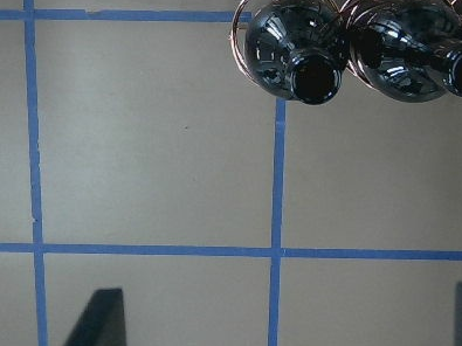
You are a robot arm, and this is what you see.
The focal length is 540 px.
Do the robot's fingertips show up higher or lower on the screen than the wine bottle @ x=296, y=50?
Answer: lower
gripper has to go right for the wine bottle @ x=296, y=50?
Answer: yes
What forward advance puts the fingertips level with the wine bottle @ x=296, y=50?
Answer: 15.1 cm
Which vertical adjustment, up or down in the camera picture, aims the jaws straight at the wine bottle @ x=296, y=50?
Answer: up
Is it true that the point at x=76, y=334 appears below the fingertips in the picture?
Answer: yes
